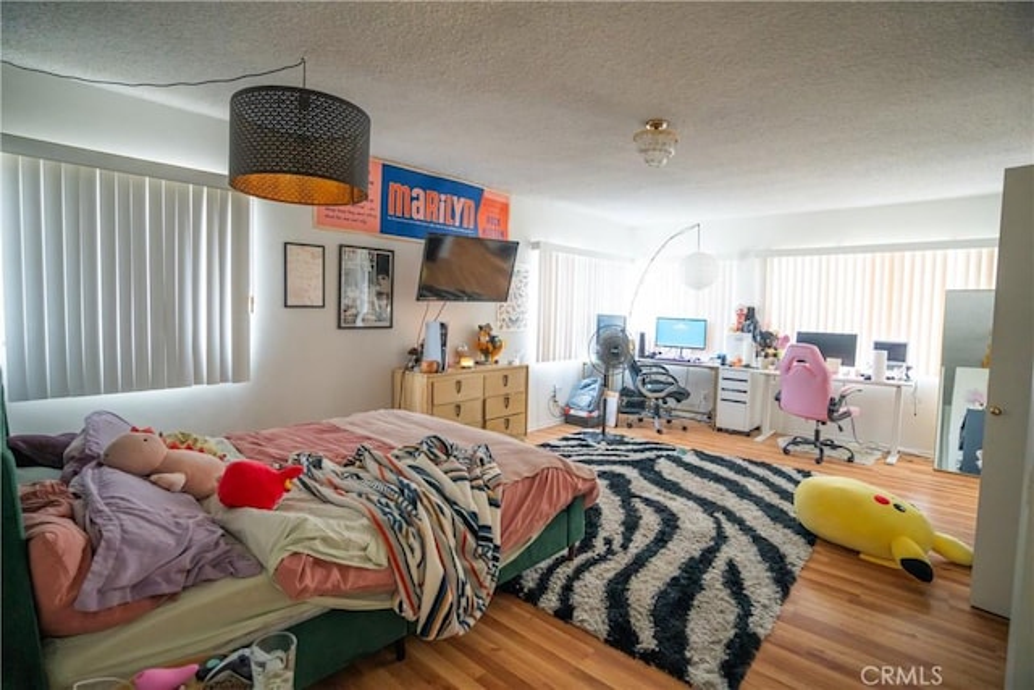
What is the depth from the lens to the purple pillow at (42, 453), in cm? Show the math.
Edge pixels: (7, 440), (75, 437)
True span across the line of sight ≈ 30.2 cm
Span in pixels = sqrt((75 - 7)^2 + (440 - 437)^2) = 68 px
Focal length ≈ 510 px
Distance from the camera = focal length * true span / span in pixels = 510 * 30.2 / 68 = 226.5 cm
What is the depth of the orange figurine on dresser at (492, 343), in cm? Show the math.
Edge pixels: (490, 324), (490, 363)
True span across the line of sight ≈ 37.0 cm
Span in pixels = 363 - 324 = 39 px
Distance from the camera = focal length * true span / span in pixels = 510 * 37.0 / 39 = 483.8 cm
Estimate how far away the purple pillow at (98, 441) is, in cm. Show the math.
Edge pixels: (121, 416), (62, 478)
True span across the line of sight ≈ 34.4 cm
Span in pixels = sqrt((121 - 62)^2 + (478 - 416)^2) = 86 px
Distance from the camera = focal length * true span / span in pixels = 510 * 34.4 / 86 = 204.0 cm
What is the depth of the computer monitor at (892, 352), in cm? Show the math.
Edge pixels: (873, 349), (908, 349)
True span across the line of sight ≈ 34.0 cm
Span in pixels = 908 - 873 = 35 px
Distance from the camera = focal length * true span / span in pixels = 510 * 34.0 / 35 = 495.4 cm
